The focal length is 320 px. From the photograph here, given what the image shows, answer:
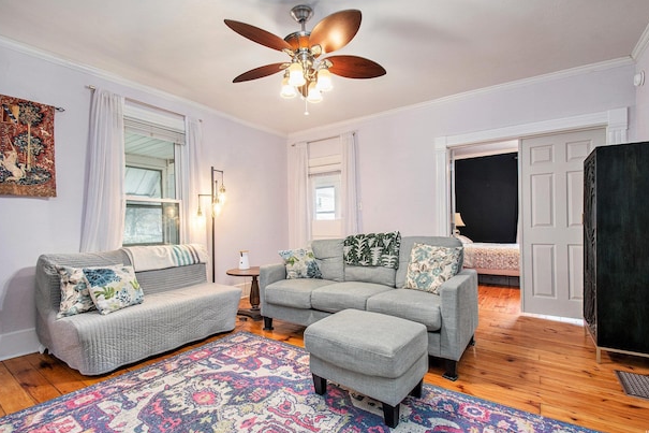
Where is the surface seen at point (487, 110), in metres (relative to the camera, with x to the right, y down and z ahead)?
(1.92, -1.25, 3.75)

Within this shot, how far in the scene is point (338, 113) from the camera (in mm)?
4524

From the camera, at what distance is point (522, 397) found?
1.99 meters

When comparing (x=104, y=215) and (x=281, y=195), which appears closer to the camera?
(x=104, y=215)

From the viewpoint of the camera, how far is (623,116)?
3014 millimetres

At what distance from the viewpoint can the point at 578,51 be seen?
9.40 feet

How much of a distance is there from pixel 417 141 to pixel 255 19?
8.50 ft

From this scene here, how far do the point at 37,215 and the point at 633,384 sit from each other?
4721mm

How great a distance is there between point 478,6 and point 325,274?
2701mm

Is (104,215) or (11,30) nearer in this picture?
(11,30)

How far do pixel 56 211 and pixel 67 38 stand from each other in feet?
4.81

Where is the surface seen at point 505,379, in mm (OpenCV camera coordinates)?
(1242, 1114, 2210)

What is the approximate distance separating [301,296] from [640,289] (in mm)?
2549

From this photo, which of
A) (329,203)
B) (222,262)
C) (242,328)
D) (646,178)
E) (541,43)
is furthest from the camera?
(329,203)

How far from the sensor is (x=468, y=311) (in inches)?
99.5

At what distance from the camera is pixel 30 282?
9.15ft

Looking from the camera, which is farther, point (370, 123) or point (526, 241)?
point (370, 123)

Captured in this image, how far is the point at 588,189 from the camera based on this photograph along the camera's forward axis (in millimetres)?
2661

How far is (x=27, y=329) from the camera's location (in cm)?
277

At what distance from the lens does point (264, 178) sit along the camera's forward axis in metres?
5.06

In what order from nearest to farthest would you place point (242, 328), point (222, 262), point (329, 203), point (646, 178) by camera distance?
point (646, 178) → point (242, 328) → point (222, 262) → point (329, 203)

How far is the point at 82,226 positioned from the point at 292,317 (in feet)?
7.11

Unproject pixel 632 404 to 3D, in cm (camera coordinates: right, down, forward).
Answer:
(181, 110, 189)
